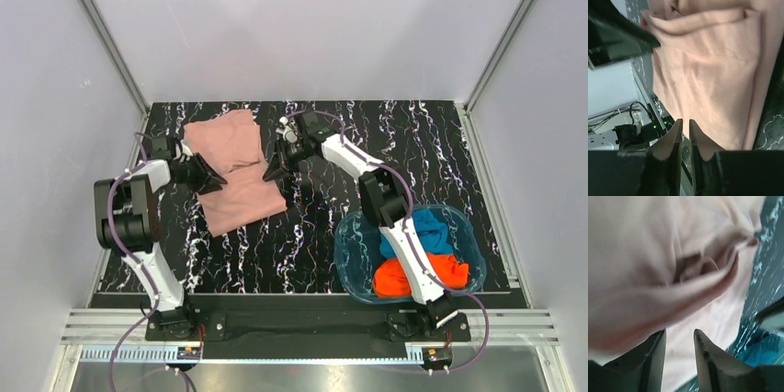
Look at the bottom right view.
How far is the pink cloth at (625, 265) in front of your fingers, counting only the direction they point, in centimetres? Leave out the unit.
1.8
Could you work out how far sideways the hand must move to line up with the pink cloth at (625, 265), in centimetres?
3.6 to the left
